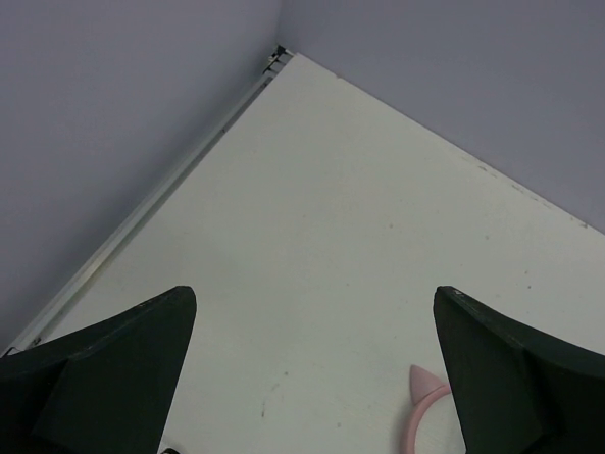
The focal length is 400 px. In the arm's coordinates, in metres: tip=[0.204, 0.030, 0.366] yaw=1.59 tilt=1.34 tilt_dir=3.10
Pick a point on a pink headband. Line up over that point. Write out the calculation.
Pink headband: pixel (409, 435)
Going straight down, the gripper lands at: (250, 394)
Offset right in the image ≈ 0.204 m
Offset up in the image ≈ -0.045 m
Image right, in the arm's axes = (cos(yaw), sin(yaw)) = (cos(1.59), sin(1.59)) = (-0.019, 1.000)
Image up, in the arm's axes = (-sin(yaw), cos(yaw)) = (-1.000, -0.019)
Move = offset right × image right + offset up × image up = 0.204 × (-0.019, 1.000) + (-0.045) × (-1.000, -0.019) = (0.041, 0.205) m
New position = tip + move = (0.204, 0.030) + (0.041, 0.205) = (0.245, 0.235) m
Distance to move = √(0.041² + 0.205²) = 0.209 m
Already lined up (within 0.02 m)? 0.209 ≥ 0.02, so no
